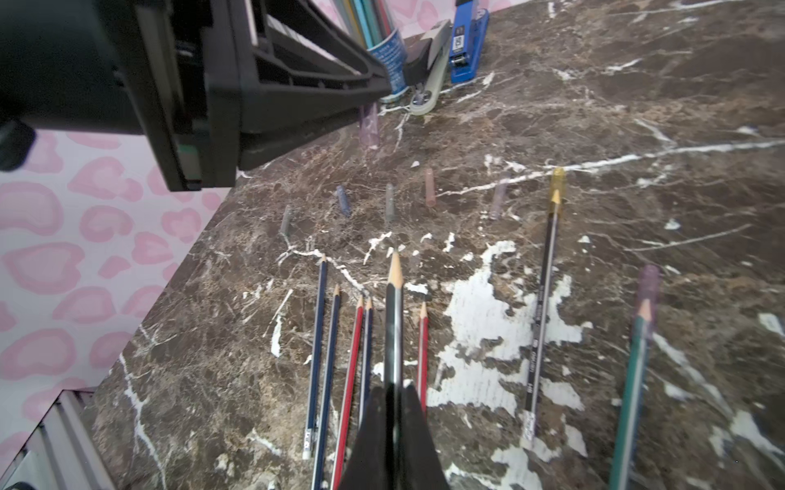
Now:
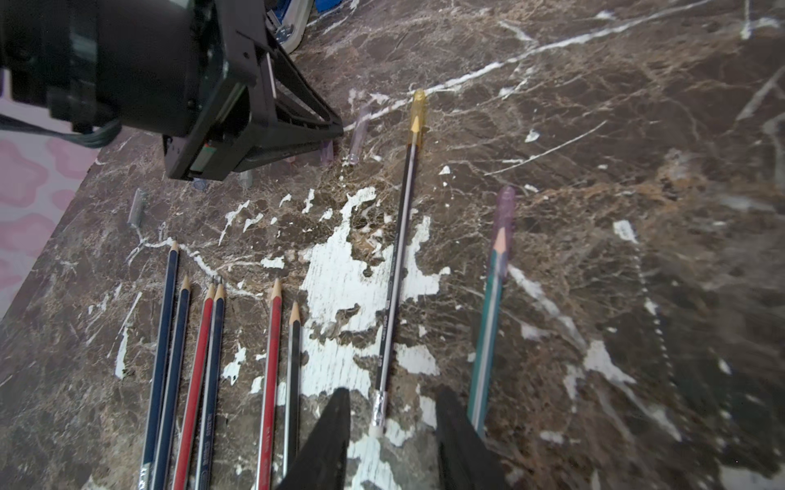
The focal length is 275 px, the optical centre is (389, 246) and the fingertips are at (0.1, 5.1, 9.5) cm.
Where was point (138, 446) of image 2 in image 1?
[295, 413]
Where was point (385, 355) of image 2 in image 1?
[535, 384]
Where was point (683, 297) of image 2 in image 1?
out of view
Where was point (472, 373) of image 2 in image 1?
[619, 417]
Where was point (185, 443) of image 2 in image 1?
[345, 420]
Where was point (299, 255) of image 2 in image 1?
[442, 285]
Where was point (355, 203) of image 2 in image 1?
[495, 251]
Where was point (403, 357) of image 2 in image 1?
[547, 389]
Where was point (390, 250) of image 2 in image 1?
[531, 298]
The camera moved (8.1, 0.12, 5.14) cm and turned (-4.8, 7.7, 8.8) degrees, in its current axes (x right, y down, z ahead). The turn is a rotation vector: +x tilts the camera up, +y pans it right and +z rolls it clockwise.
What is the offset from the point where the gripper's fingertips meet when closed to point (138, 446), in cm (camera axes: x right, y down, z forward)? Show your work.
Match in image 1: (295, 413)
Lens distortion: small
With the camera's turn undone = (295, 413) rotated by (4.8, -7.7, -8.8) degrees = (283, 405)
Shift in x = 283 - 138 = 145 px
Pixels from centre = 283 - 389 = -106 px
Depth = (focal length * move right - pixels from centre * move ahead) / shift = (275 * 8.1 - (-106) * 5.14) / 145 = (2227.5 - (-544.84)) / 145 = 2772.34 / 145 = 19.1 cm
Right of the camera ≈ -17.5 cm
Down from the camera ≈ 13.0 cm
Offset = (right, down, depth) - fingertips = (-17.5, 13.0, 19.1) - (0.1, 5.1, 9.5) = (-17.6, 7.9, 9.6) cm
Is that point where the fingertips would close? no
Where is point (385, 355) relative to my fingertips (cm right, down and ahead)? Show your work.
Match in image 1: (535, 384)
Lens distortion: small
With the camera's turn undone = (535, 384) rotated by (4.8, -7.7, -8.8) degrees = (502, 330)
Shift in x = 502 - 385 = 117 px
Pixels from centre = 502 - 389 = 113 px
Depth = (focal length * move right - pixels from centre * move ahead) / shift = (275 * 8.1 - 113 * 5.14) / 117 = (2227.5 - 580.82) / 117 = 1646.68 / 117 = 14.1 cm
Right of the camera ≈ -0.2 cm
Down from the camera ≈ 5.2 cm
Offset = (right, down, depth) - fingertips = (-0.2, 5.2, 14.1) - (0.1, 5.1, 9.5) = (-0.3, 0.1, 4.6) cm
Is that point where the fingertips would close? no
